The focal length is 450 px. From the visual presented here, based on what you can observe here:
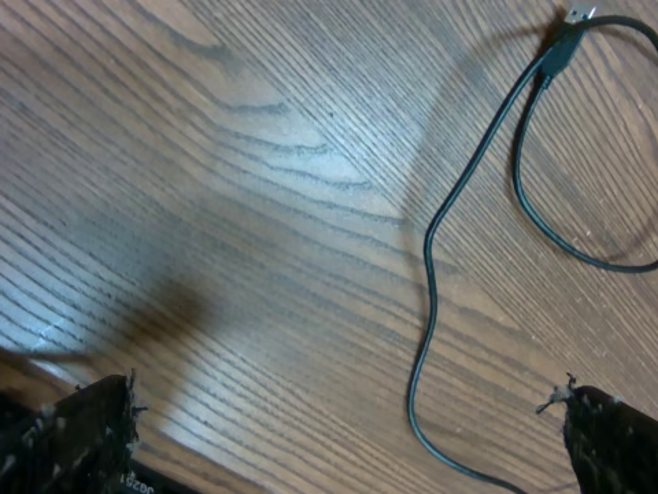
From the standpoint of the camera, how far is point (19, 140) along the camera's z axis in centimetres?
21.0

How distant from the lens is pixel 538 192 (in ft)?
0.904

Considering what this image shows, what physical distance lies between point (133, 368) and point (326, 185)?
0.143 m

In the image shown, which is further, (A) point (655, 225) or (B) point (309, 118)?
(A) point (655, 225)

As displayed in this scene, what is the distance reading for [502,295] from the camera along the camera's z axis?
11.29 inches

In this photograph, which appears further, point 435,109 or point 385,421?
point 385,421

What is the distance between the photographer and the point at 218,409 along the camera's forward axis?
261 mm

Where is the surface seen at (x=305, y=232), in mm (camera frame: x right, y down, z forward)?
(-13, -8, 248)

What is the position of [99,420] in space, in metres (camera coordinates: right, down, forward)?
(-0.043, 0.032, 0.085)

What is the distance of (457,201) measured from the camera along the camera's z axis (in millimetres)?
264

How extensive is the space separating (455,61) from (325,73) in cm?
7.5

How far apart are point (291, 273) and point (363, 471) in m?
0.148

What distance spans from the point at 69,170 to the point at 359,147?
0.471 feet

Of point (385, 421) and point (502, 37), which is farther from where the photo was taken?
point (385, 421)

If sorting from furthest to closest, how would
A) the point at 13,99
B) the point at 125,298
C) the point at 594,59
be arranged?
the point at 594,59
the point at 125,298
the point at 13,99

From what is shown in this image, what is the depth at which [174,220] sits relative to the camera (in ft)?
0.762

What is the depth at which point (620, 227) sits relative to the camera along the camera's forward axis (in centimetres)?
29.6

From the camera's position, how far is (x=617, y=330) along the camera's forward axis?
0.317m

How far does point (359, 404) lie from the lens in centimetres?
28.1

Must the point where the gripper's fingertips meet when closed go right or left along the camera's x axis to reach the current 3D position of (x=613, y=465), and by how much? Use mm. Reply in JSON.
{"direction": "right", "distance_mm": 47}

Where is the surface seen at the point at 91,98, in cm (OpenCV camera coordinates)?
(-11.0, -6.9, 21.2)

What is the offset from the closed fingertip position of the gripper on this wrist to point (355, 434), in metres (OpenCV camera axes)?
(0.012, 0.087, 0.191)

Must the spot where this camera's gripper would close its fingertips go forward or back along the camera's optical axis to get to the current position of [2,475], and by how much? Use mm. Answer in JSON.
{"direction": "back", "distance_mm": 32}

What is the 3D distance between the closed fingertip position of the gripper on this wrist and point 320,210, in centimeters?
16.2

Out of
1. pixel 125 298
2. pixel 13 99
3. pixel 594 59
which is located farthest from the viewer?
pixel 594 59

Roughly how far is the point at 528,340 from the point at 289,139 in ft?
0.690

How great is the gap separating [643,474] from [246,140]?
0.208 metres
